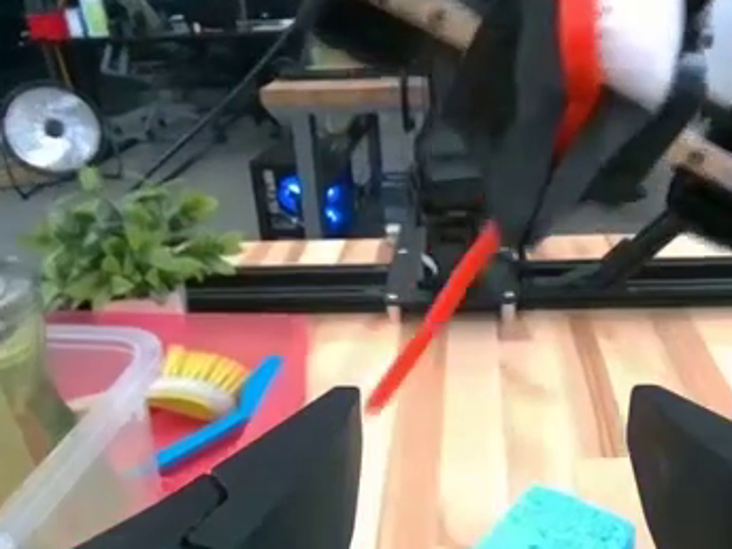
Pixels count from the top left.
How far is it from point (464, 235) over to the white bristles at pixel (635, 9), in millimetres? around 456 millimetres
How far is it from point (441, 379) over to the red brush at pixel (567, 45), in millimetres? around 390 millimetres
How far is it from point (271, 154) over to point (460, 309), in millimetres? around 2060 millimetres
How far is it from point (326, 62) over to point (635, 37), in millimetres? around 2019 millimetres
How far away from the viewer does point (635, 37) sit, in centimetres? around 18.5 centimetres
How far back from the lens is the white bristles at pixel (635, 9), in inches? around 7.2 inches
